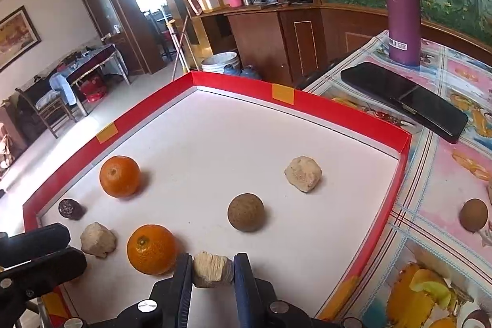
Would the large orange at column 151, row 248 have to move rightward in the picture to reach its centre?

yes

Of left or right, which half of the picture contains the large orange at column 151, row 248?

left

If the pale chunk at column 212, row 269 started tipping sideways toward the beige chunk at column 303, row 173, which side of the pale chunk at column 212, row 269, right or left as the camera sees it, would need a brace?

right

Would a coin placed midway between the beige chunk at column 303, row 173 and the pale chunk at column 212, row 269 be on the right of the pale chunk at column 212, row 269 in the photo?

yes

